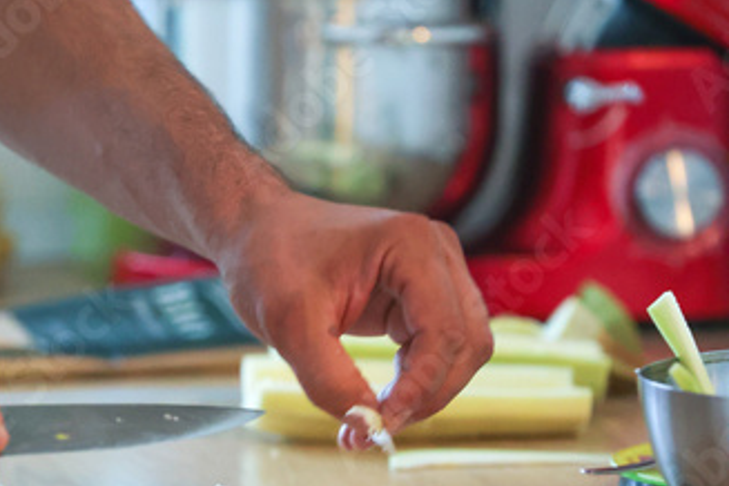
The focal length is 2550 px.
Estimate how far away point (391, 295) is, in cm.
129.0
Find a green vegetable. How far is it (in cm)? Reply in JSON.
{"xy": [681, 339], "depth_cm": 121.5}
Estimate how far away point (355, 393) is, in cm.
124.8
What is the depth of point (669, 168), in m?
1.900
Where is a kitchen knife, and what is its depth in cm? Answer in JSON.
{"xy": [90, 426], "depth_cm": 127.6}
